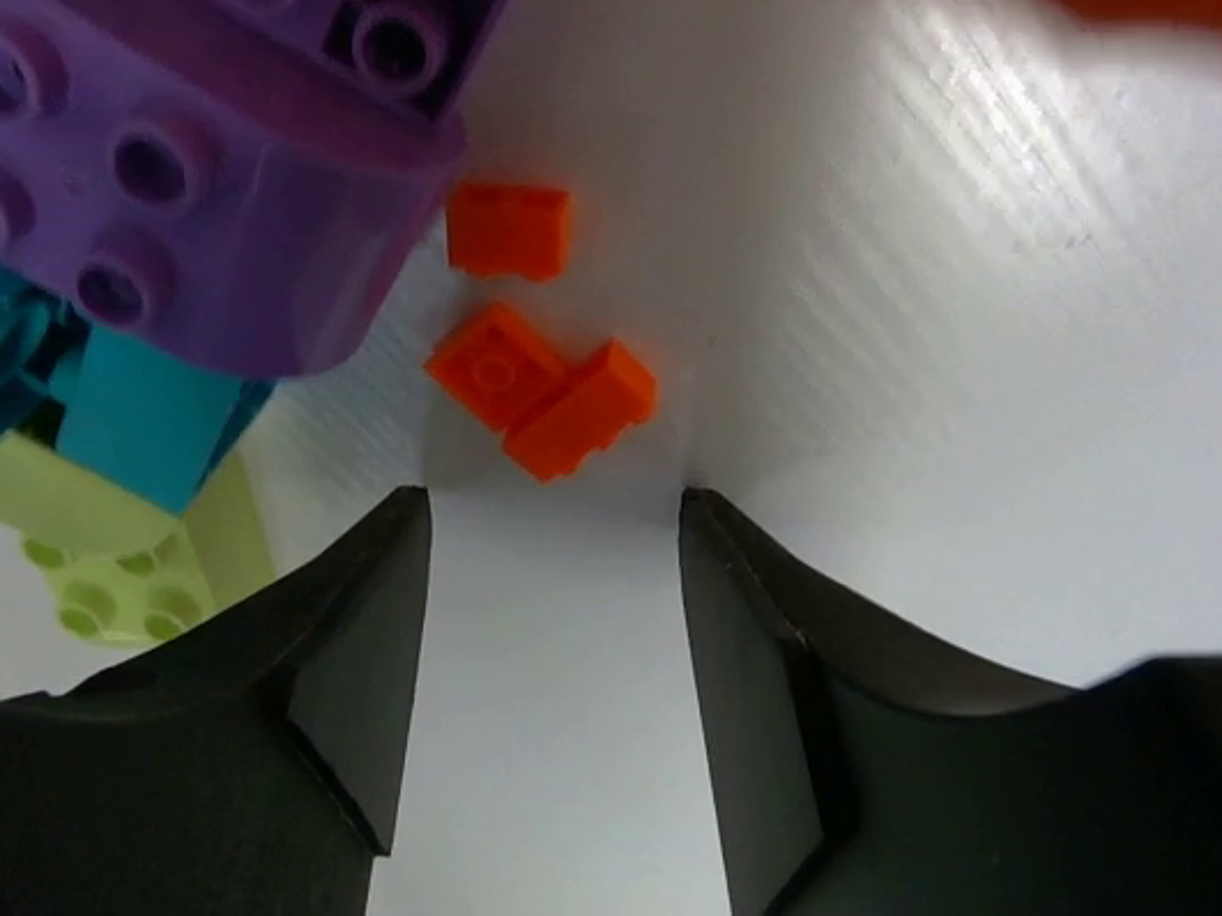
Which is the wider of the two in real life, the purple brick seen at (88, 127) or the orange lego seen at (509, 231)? purple brick
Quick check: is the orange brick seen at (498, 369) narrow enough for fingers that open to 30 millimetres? Yes
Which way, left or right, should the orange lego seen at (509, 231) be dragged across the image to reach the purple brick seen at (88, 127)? left
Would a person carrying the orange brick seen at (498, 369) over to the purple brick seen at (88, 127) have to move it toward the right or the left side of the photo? left
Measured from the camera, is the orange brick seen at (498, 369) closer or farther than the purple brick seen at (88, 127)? farther
